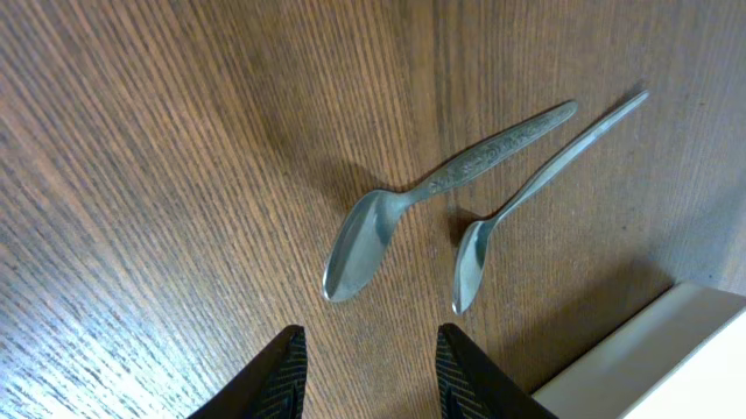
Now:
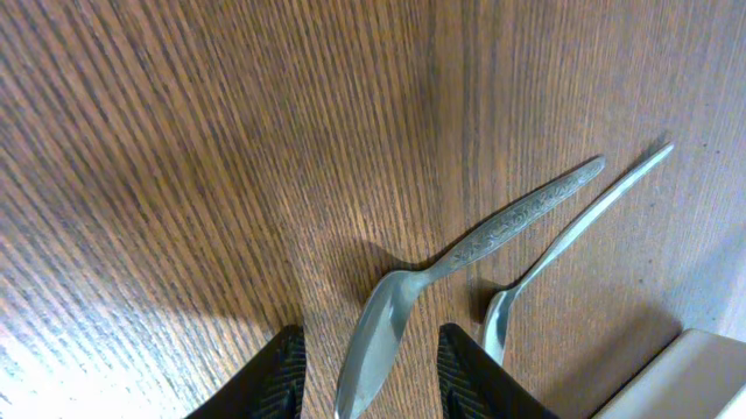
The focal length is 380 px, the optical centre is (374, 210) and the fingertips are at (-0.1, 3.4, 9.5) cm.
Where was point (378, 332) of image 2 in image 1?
[362, 240]
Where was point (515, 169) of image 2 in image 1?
[487, 108]
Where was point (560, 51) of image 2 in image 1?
[525, 1]
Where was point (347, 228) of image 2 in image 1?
[336, 150]
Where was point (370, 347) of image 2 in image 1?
[353, 249]
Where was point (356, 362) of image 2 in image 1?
[341, 258]
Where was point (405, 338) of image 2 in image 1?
[390, 252]
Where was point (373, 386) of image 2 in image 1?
[359, 281]
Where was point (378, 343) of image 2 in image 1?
[362, 250]
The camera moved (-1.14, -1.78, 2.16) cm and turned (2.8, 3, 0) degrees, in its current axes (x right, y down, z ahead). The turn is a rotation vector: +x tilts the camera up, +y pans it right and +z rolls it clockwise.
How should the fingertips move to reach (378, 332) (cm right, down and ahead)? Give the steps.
Same point in image 1: (362, 240)
Lens distortion: small
With the camera's turn undone = (362, 240) rotated by (-2.8, -3, 0) degrees = (342, 259)
Disparity in y = 259 − 332 = -73 px
Pixels from centre = 259 − 210 = 49 px
Depth = (focal length × move down − pixels from centre × move ahead) ÷ disparity = (380 × (-1.78) − 49 × 2.16) ÷ (-73) = (-676.4 − 105.84) ÷ (-73) = -782.24 ÷ (-73) = 10.7 cm
Right of the camera = (x − centre x) × depth ÷ focal length = (378 − 374) × 10.7 ÷ 380 = 0.1 cm
Down from the camera = (y − centre y) × depth ÷ focal length = (332 − 210) × 10.7 ÷ 380 = 3.4 cm
Offset = (right, down, depth) − fingertips = (0.1, 3.4, 10.7) − (-0.1, 3.4, 9.5) = (0.2, 0.0, 1.2) cm
Would closing now pinch that exact spot? maybe
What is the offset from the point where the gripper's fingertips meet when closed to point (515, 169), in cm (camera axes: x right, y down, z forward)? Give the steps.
Same point in image 1: (487, 108)
Lens distortion: small
With the camera's turn undone = (487, 108) rotated by (-2.8, -3, 0) degrees = (464, 129)
Disparity in x = 464 − 515 = -51 px
Pixels from centre = 464 − 374 = 90 px
Depth = (focal length × move right − pixels from centre × move ahead) ÷ disparity = (380 × (-1.14) − 90 × 2.16) ÷ (-51) = (-433.2 − 194.4) ÷ (-51) = -627.6 ÷ (-51) = 12.3 cm
Right of the camera = (x − centre x) × depth ÷ focal length = (515 − 374) × 12.3 ÷ 380 = 4.6 cm
Down from the camera = (y − centre y) × depth ÷ focal length = (169 − 210) × 12.3 ÷ 380 = -1.3 cm
Offset = (right, down, depth) − fingertips = (4.6, -1.3, 12.3) − (-0.1, 3.4, 9.5) = (4.7, -4.7, 2.8) cm
Would closing now pinch that exact spot? no
